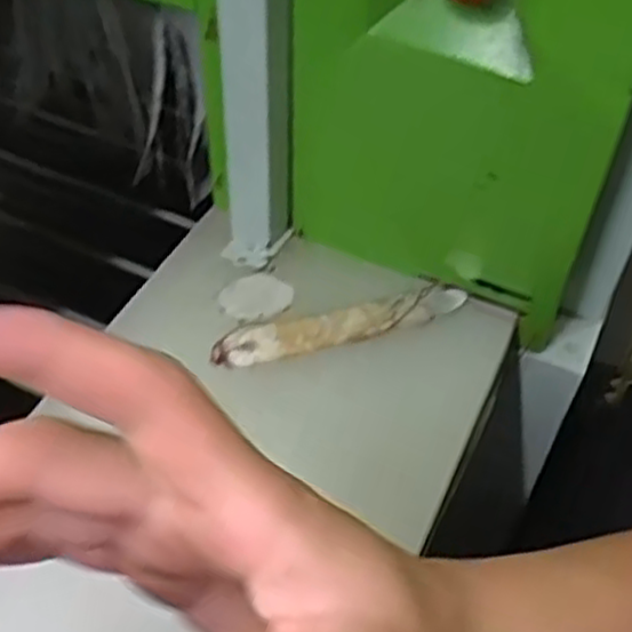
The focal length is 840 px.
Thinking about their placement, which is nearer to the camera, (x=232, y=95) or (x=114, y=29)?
(x=232, y=95)

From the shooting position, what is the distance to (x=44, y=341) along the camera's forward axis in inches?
7.18

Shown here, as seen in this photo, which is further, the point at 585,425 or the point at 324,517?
the point at 585,425

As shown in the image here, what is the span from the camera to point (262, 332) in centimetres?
53.2

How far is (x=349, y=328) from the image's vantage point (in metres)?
0.543

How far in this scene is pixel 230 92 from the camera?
0.511 metres

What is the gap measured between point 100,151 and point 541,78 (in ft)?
1.204

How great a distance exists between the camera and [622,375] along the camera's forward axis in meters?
0.841

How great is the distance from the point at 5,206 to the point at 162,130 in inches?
6.74

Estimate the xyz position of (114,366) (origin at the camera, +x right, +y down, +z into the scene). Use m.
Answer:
(-0.045, 0.011, 0.189)

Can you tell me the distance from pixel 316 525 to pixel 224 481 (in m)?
0.027

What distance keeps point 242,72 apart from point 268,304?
150 millimetres

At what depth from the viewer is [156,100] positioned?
1.994 feet

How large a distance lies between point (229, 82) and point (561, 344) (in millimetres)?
289

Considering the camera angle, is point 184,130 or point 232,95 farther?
point 184,130

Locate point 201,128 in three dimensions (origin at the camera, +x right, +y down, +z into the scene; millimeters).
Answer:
(-82, -134, 609)

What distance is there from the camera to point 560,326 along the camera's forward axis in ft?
1.963

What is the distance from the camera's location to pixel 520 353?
589 millimetres

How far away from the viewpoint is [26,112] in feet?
2.210

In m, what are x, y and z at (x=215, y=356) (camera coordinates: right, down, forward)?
(-0.062, 0.025, 0.523)

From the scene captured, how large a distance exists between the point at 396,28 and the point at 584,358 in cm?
26.6

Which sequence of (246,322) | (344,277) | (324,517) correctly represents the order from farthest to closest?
(344,277) > (246,322) > (324,517)

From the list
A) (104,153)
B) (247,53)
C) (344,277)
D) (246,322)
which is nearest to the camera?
(247,53)
